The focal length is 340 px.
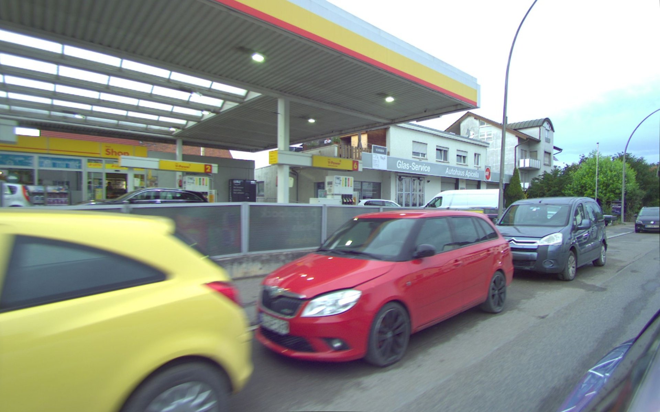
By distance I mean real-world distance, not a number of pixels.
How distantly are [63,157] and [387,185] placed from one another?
19650mm

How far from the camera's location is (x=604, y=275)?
7393 mm

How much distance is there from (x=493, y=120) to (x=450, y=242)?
4442 centimetres

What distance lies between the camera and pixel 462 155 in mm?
34237

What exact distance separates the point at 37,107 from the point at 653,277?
21.6 meters

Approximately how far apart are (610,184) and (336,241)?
42011 millimetres

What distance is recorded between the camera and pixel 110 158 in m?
19.2

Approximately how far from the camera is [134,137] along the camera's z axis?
838 inches

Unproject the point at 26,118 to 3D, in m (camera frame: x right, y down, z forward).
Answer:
(-14.28, -3.83, 16.30)

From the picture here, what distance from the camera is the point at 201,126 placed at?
18.5m

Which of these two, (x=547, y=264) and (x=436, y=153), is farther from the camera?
(x=436, y=153)

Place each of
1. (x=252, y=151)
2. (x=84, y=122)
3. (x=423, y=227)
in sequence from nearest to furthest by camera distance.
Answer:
(x=423, y=227), (x=84, y=122), (x=252, y=151)

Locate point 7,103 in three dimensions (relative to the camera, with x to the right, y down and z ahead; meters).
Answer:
(-13.21, -3.95, 14.17)

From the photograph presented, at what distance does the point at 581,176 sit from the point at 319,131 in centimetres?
3242

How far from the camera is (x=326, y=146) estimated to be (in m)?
21.9

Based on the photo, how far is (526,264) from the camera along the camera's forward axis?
6938 mm

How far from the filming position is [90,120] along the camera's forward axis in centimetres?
1811

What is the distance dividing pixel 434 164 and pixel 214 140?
53.4 ft

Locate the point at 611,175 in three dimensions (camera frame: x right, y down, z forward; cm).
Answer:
(2878, -259, 3436)

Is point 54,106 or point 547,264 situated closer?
point 547,264

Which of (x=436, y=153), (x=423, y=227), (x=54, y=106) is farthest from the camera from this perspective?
(x=436, y=153)

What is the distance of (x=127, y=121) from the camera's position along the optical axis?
17323 millimetres

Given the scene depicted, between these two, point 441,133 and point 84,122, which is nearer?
point 84,122
